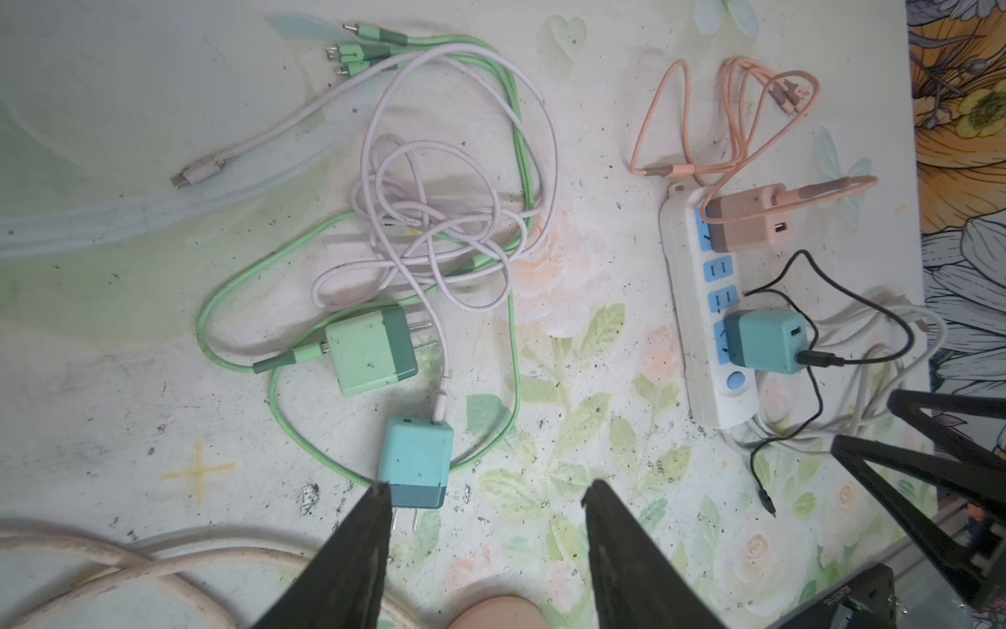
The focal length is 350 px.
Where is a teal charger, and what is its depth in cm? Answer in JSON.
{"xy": [766, 335], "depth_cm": 26.5}
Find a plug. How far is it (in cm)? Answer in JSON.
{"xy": [760, 232], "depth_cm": 25.3}
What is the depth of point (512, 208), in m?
0.263
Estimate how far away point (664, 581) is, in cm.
6.3
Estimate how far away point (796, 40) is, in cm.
37.6
